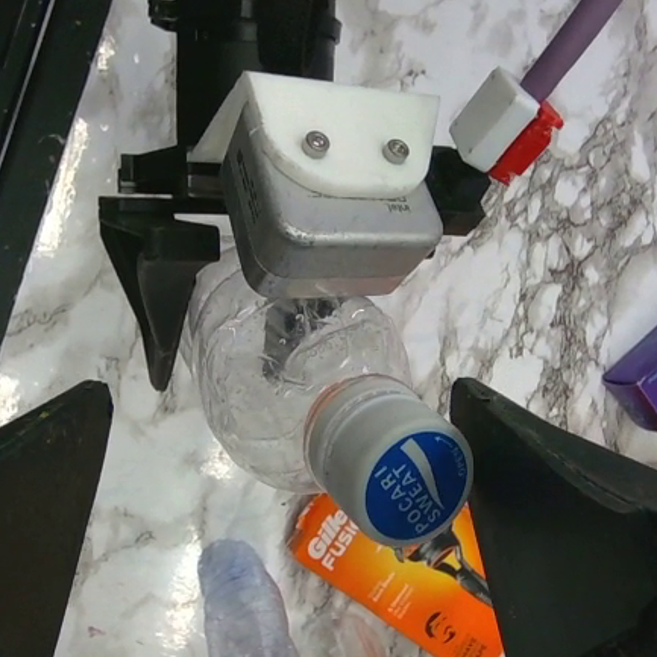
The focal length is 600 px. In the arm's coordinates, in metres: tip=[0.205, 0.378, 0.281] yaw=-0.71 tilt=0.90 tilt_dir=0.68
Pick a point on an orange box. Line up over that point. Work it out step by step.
Orange box: at (434, 597)
Going straight down, the gripper lands at: (273, 392)
Error right in the image ≈ 0.158 m
Error up in the image ≈ -0.179 m
Image right, in the arm's axes = (cos(yaw), sin(yaw)) = (cos(-0.71), sin(-0.71)) = (0.758, -0.652)
Image up, in the arm's axes = (-sin(yaw), cos(yaw)) = (0.652, 0.758)
Move = error right × image right + error up × image up = 0.158 × (0.758, -0.652) + (-0.179) × (0.652, 0.758) = (0.003, -0.239) m
Target = tip + move = (0.205, 0.378) + (0.003, -0.239) = (0.208, 0.139) m
Length of the move = √(0.003² + (-0.239)²) = 0.239 m
Lined up to begin with (within 0.02 m)? 0.239 ≥ 0.02, so no
